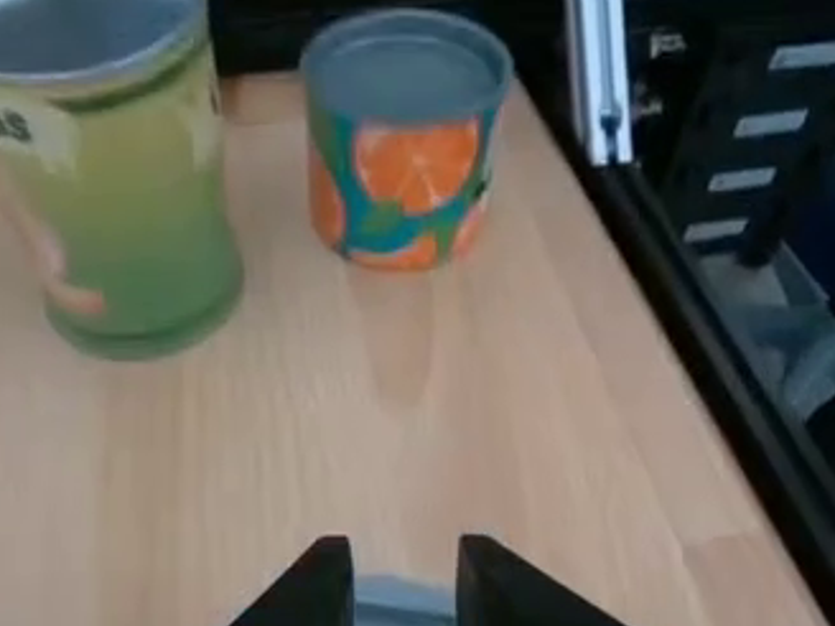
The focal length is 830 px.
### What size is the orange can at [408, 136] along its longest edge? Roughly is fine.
about 8cm

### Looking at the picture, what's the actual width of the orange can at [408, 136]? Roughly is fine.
about 6cm

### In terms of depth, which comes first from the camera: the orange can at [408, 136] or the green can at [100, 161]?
the green can

